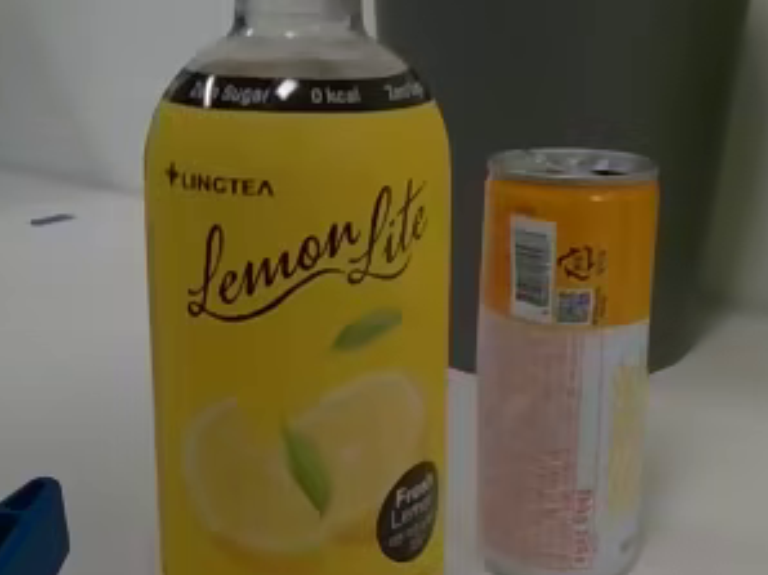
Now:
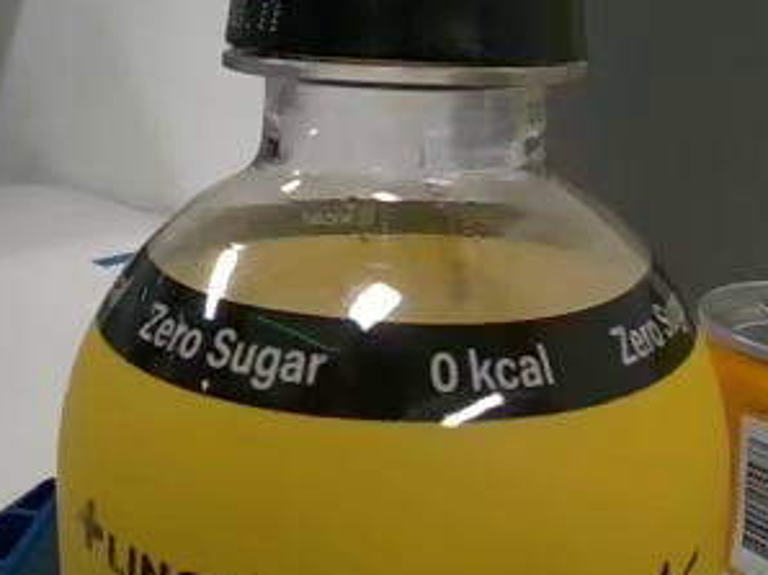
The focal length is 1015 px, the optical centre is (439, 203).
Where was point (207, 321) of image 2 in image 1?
[220, 83]
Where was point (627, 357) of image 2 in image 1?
[391, 97]
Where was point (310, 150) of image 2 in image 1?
[257, 20]
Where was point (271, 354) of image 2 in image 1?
[248, 92]
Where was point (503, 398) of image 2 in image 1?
[340, 105]
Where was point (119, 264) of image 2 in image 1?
[50, 223]
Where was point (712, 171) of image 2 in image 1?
[527, 99]
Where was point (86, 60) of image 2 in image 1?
[5, 47]
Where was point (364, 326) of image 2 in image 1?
[284, 81]
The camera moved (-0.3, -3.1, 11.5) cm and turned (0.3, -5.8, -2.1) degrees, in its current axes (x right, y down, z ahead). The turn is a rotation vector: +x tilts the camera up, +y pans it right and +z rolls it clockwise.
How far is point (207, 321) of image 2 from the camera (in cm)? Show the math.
Same point in image 1: (220, 83)
Lens distortion: small
With the camera's turn undone = (220, 83) rotated by (-0.3, 5.8, 2.1) degrees = (330, 84)
Disparity in y = 84 - 321 = -237 px
Pixels from centre = 84 - 203 = -119 px
Depth = (focal length · move down - pixels from centre · move ahead) / disparity = (1015 · (-3.1) - (-119) · 11.5) / (-237) = (-3146.5 - (-1368.5)) / (-237) = -1778 / (-237) = 7.5 cm
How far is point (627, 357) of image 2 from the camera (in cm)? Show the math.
Same point in image 1: (391, 97)
Lens distortion: small
With the camera's turn undone = (391, 97) rotated by (-0.3, 5.8, 2.1) degrees = (498, 103)
Disparity in y = 103 - 357 = -254 px
Pixels from centre = 103 - 203 = -100 px
Depth = (focal length · move down - pixels from centre · move ahead) / disparity = (1015 · (-3.1) - (-100) · 11.5) / (-254) = (-3146.5 - (-1150)) / (-254) = -1996.5 / (-254) = 7.9 cm
